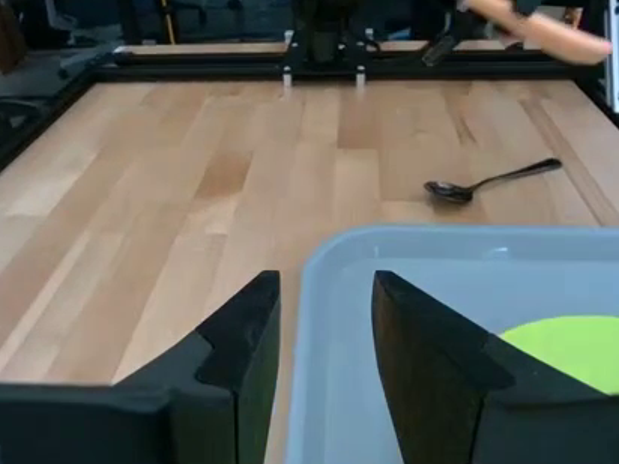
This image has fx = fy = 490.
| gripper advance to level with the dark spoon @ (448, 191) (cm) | 35.0 |
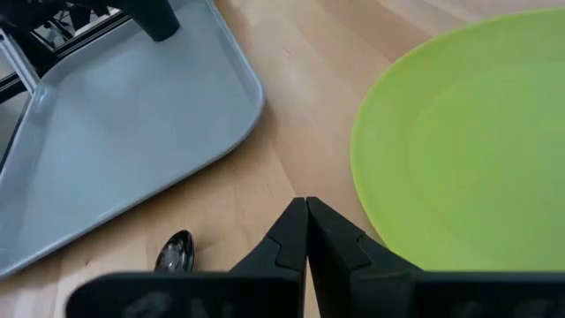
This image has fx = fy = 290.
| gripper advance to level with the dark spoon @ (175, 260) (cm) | 8.1 |
